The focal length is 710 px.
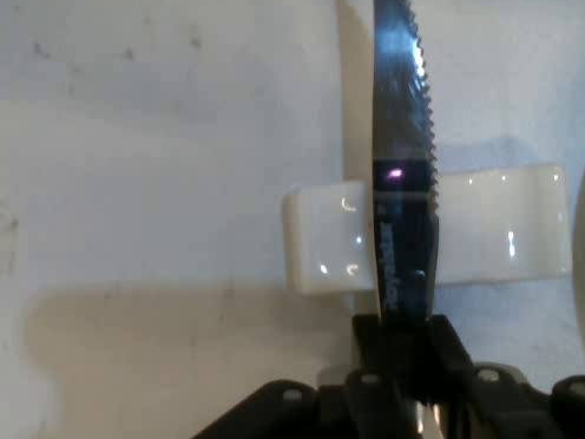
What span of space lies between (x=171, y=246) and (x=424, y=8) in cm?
10.5

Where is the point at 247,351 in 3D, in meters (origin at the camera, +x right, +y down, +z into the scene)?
(-0.014, 0.040, 0.215)

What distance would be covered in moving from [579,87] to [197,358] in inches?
5.48

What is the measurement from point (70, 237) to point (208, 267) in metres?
0.044

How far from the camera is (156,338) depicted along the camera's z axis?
216 mm

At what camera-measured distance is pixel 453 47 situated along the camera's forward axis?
8.53 inches

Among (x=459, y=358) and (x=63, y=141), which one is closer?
(x=459, y=358)

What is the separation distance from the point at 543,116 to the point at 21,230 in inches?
6.34

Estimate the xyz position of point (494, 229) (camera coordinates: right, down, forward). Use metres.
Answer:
(0.056, 0.003, 0.199)

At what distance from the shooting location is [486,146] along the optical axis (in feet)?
0.705

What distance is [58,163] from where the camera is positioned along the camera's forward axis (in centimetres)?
22.0

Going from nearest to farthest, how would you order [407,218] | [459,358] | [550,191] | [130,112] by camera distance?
[459,358]
[407,218]
[550,191]
[130,112]

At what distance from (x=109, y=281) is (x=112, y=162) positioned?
0.121ft

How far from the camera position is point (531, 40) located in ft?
0.708

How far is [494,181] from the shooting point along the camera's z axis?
199 millimetres

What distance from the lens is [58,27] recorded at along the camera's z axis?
22.2 cm

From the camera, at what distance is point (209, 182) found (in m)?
0.218

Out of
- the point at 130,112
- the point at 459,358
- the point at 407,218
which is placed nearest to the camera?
the point at 459,358

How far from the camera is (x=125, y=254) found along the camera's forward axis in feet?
0.714

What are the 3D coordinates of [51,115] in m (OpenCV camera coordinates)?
(-0.074, -0.032, 0.220)

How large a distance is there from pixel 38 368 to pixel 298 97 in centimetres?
11.5

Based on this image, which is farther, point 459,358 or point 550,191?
point 550,191
